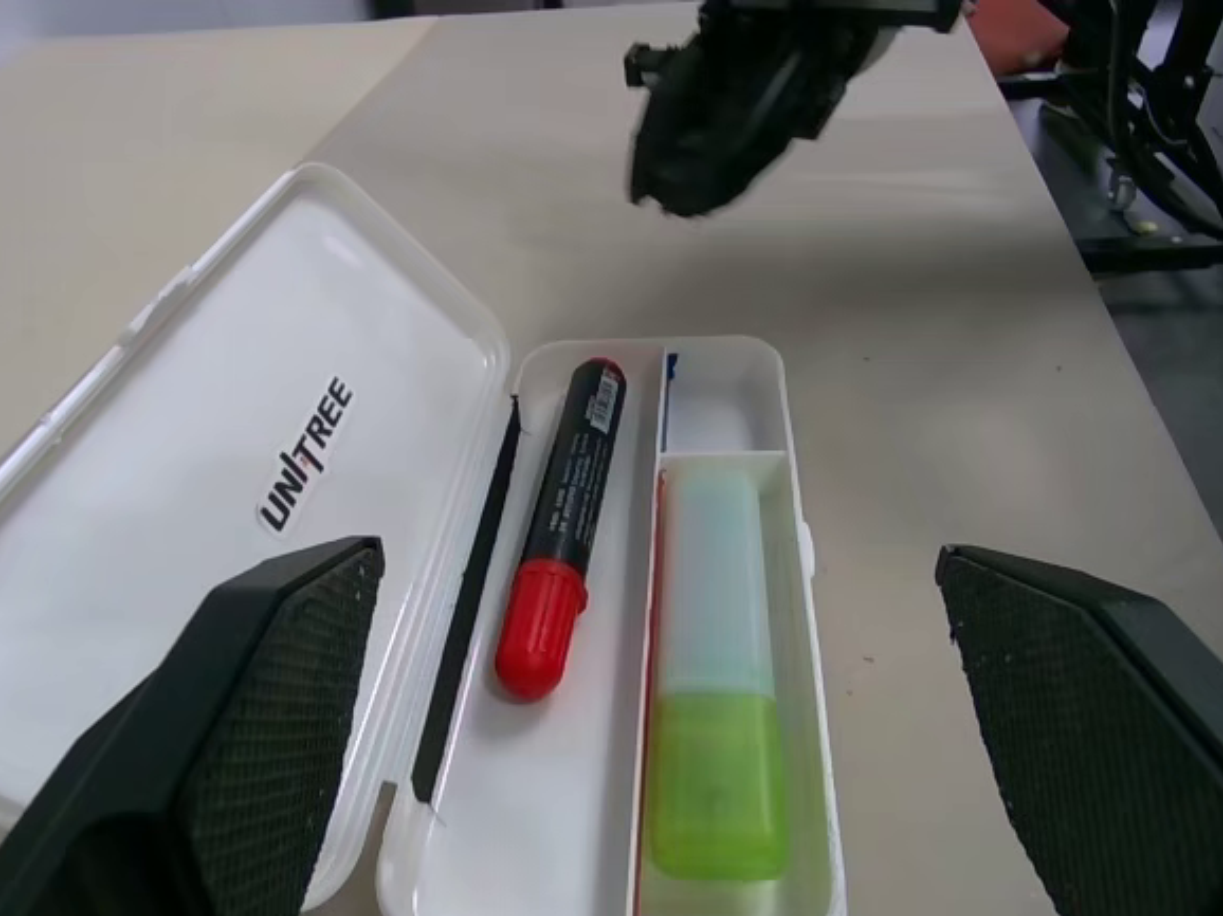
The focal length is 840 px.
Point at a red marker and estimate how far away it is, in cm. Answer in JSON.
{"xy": [559, 519], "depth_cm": 22.8}
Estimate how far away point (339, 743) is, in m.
0.088
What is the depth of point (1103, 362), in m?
0.280
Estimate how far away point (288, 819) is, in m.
0.072
